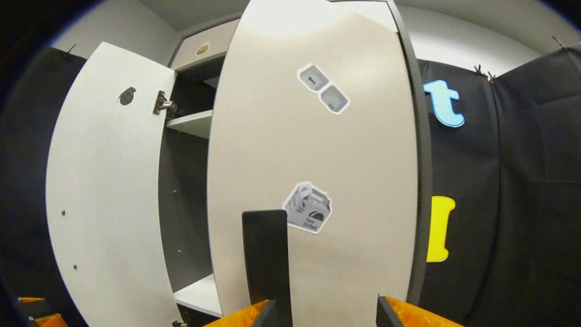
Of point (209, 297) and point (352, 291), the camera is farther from point (209, 297).
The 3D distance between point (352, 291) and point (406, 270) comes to 83 millimeters.
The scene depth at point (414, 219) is 249 millimeters.
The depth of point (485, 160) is 730 millimeters.
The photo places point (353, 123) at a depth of 278 millimeters.
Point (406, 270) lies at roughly 237 millimeters from the camera.
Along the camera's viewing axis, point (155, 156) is 419 millimeters out.
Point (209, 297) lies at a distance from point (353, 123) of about 512 millimeters.
